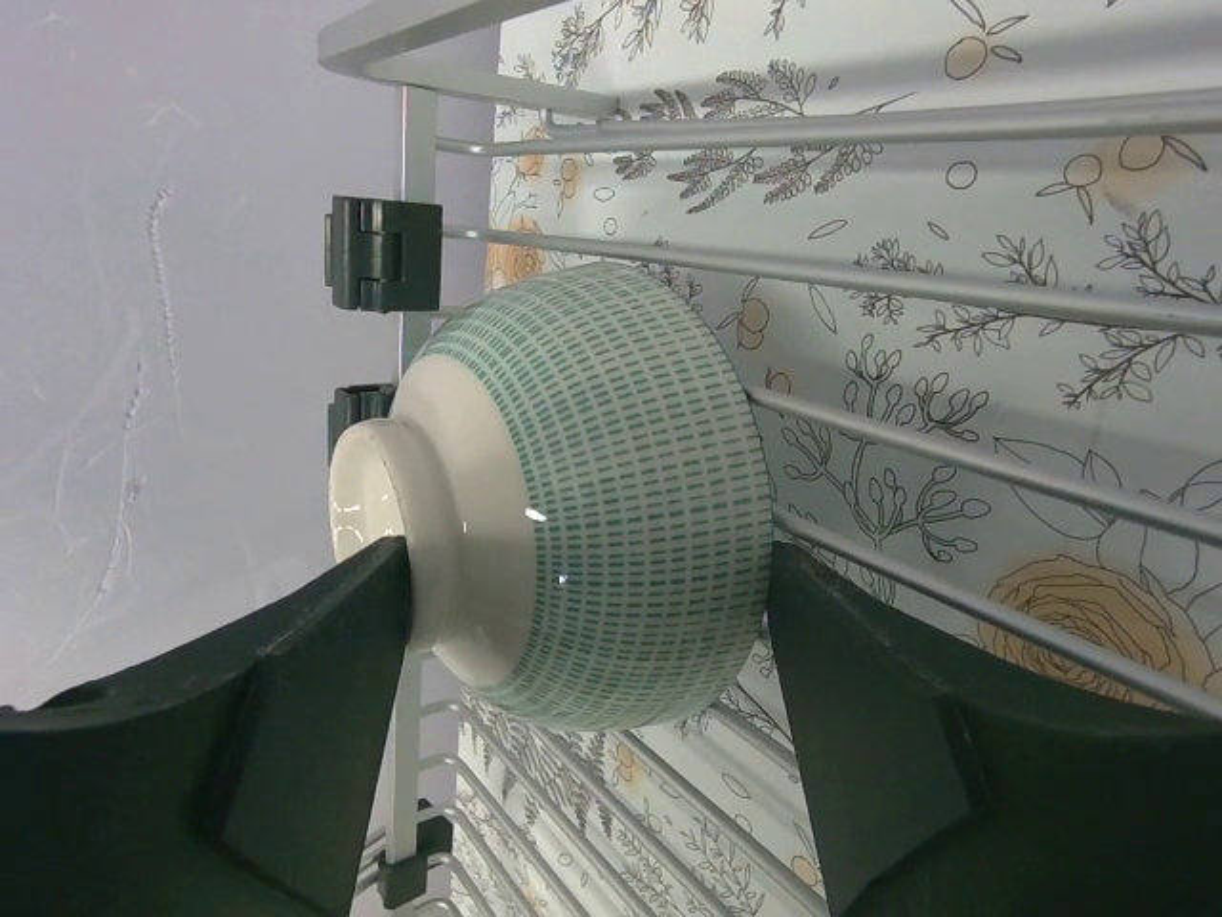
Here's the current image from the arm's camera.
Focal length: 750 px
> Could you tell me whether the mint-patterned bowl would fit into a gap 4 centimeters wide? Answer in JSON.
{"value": false}
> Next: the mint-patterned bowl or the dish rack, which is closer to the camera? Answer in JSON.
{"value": "mint-patterned bowl"}
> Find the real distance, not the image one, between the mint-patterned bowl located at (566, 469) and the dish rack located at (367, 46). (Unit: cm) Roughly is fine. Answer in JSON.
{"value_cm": 11}
